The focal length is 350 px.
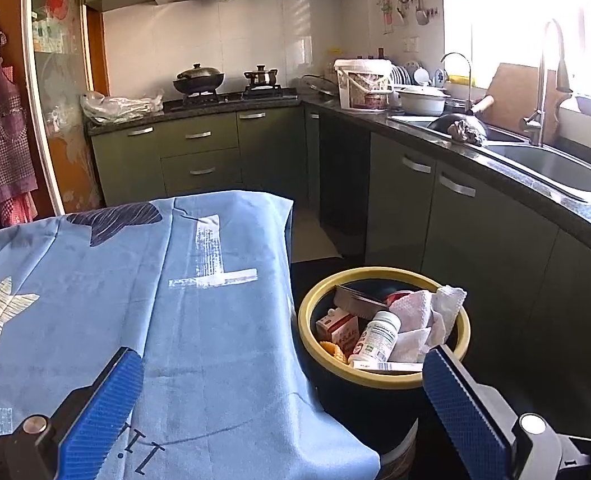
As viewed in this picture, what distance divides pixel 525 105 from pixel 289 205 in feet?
3.160

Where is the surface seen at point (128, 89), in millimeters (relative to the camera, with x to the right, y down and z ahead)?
(-1174, -1094, 2096)

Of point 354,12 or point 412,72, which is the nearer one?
point 412,72

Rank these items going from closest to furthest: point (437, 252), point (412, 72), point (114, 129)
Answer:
1. point (437, 252)
2. point (412, 72)
3. point (114, 129)

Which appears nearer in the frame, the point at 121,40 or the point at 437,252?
the point at 437,252

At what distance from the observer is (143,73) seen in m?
2.080

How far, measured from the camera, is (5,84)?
977 mm

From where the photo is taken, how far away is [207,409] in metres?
0.270

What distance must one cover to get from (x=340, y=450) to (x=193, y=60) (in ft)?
8.141

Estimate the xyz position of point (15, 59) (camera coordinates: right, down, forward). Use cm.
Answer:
(-119.7, -81.7, 97.5)

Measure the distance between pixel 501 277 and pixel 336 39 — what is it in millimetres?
2291

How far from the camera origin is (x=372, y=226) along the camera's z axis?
4.253 ft

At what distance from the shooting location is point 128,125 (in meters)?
1.753

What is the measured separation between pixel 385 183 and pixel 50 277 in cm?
100.0

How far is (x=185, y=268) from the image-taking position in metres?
0.474

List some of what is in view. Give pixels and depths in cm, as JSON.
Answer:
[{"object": "white pill bottle", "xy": [375, 333], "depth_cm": 43.1}, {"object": "dark counter", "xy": [561, 202], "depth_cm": 46.0}, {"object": "small red-and-white carton", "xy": [337, 325], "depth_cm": 47.7}]

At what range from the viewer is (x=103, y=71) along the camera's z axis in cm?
196.0

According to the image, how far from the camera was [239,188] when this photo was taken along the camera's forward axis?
6.865ft
